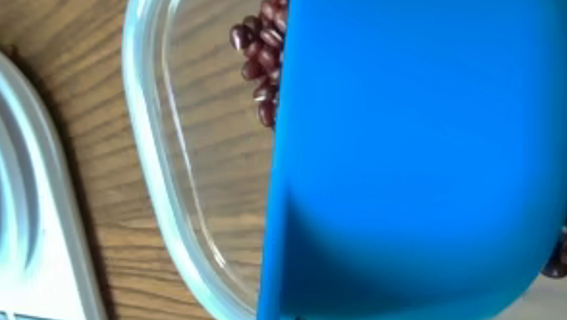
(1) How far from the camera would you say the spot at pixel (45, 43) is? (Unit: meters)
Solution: 0.321 m.
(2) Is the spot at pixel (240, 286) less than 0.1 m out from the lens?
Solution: No.
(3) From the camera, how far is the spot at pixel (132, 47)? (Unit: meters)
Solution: 0.170 m.
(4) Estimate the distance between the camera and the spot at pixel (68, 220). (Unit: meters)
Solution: 0.319 m.
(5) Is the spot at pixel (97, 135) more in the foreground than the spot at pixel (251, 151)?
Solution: No.
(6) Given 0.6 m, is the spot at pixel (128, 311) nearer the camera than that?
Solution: Yes.
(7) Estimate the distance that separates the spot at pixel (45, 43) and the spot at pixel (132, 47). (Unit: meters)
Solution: 0.174 m.
